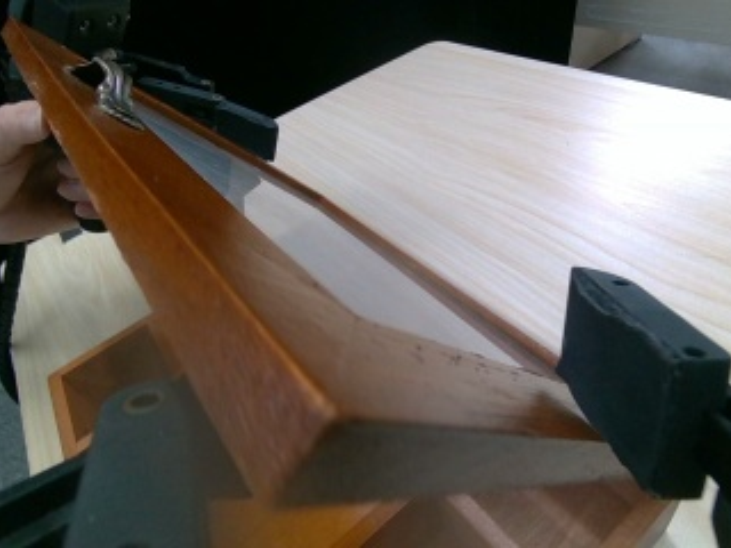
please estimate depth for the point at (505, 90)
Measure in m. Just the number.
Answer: 0.539
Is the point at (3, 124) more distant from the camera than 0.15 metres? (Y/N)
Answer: Y
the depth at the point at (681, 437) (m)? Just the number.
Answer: 0.070
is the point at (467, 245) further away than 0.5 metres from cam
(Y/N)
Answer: N
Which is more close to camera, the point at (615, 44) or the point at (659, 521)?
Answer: point at (659, 521)
